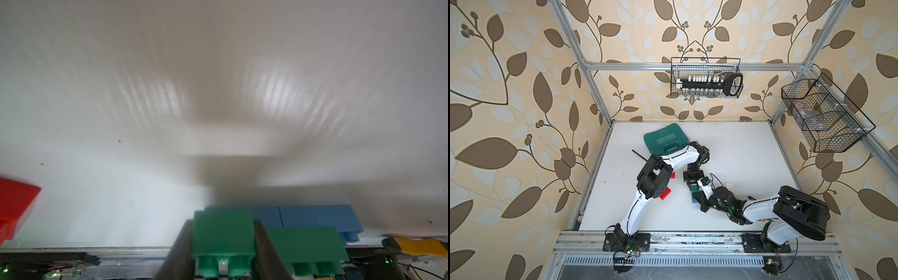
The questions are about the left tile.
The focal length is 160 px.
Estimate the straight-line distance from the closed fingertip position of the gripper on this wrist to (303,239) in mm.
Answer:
51

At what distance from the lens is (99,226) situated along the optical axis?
6.45 inches

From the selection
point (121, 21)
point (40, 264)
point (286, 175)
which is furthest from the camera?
point (40, 264)

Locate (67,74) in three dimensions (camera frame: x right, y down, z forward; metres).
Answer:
(-0.047, -0.018, 0.047)

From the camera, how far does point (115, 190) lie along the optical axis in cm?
10.2

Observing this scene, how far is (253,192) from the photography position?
0.110 meters

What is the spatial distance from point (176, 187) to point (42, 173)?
72mm

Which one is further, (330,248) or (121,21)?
(330,248)

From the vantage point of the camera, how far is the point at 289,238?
3.88 inches

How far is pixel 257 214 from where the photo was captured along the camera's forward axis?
122 millimetres

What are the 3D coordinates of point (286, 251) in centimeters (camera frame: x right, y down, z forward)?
(3.8, 6.4, 9.5)

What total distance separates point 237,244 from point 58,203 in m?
0.136

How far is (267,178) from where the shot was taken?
0.096 metres

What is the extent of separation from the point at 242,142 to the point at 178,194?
0.215ft

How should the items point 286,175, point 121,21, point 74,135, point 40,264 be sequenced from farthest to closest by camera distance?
point 40,264, point 286,175, point 74,135, point 121,21

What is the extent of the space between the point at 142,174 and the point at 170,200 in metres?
0.036

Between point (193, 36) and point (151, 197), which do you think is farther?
point (151, 197)

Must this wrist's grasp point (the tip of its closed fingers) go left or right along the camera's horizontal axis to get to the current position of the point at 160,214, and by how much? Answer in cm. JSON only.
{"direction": "left", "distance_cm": 5.6}

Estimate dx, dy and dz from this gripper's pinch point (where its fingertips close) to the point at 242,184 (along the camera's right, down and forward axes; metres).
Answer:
(0.012, -0.023, 0.006)

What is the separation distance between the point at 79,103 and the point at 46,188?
8.6 cm

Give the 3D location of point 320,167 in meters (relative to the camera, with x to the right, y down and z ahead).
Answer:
(0.055, 0.015, 0.089)

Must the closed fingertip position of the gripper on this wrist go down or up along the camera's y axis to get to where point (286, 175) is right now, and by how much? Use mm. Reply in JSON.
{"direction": "up", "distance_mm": 30}

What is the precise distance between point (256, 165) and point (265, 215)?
0.056 meters

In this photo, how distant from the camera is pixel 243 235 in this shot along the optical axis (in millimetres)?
73

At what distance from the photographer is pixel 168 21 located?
0.039m

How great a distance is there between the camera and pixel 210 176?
0.094m
